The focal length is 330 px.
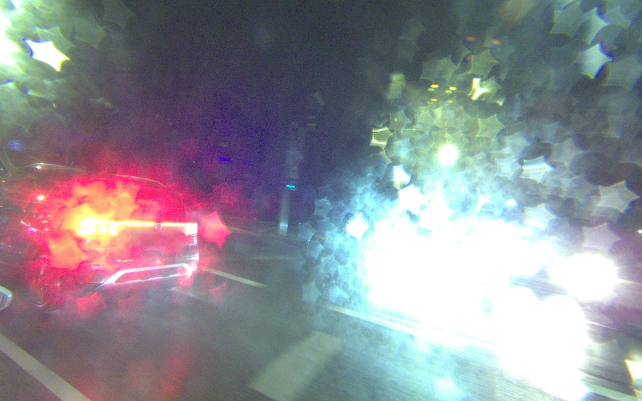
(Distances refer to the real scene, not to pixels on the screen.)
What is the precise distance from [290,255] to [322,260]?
102 centimetres

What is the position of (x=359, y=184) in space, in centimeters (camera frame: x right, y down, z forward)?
(768, -486, 6817)

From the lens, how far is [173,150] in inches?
1008

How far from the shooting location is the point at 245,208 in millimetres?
63177

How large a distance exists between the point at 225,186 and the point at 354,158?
30.3m

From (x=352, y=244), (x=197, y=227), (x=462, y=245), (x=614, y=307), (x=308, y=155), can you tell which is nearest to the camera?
(x=197, y=227)

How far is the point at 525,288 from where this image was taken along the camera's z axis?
1201 cm

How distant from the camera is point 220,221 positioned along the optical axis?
17.7 meters

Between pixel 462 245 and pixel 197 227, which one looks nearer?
pixel 197 227

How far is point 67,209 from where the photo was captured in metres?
3.65

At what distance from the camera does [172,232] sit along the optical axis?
3861 millimetres

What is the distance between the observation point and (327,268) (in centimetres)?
888

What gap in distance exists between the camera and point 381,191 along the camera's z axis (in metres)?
63.8

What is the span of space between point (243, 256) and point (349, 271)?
9.19 feet

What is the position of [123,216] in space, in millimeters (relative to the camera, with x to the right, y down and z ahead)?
(-1994, 65, 3310)

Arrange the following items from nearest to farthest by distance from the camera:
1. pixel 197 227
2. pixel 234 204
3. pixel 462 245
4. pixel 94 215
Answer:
pixel 94 215
pixel 197 227
pixel 462 245
pixel 234 204

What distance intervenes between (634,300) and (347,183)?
216 ft

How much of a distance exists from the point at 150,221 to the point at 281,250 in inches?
300

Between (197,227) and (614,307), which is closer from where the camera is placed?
(197,227)

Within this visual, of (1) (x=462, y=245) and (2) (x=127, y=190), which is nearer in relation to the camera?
(2) (x=127, y=190)

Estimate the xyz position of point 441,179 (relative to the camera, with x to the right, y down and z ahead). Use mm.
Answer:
(10286, -2515, 28552)

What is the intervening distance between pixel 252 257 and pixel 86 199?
5338 millimetres

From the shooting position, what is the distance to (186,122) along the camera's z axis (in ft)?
85.7
